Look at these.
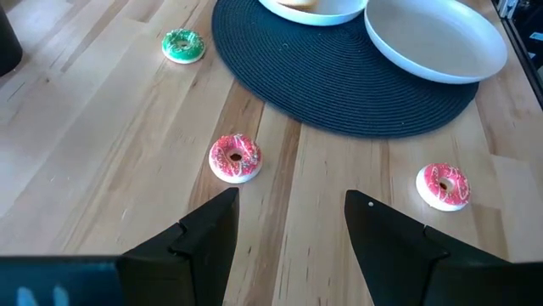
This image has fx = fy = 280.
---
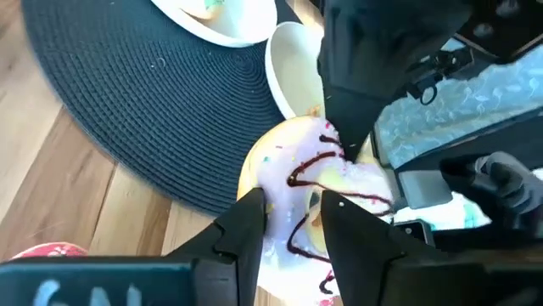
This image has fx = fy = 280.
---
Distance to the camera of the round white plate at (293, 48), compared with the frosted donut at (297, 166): farther.
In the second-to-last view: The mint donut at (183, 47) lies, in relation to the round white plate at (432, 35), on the left side of it in the image.
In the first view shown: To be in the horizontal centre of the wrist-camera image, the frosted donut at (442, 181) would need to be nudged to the left.
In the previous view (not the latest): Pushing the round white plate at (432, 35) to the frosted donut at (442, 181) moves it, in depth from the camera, closer
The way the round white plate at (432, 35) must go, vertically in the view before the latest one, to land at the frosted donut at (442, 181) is down.
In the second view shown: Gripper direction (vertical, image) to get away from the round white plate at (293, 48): down.
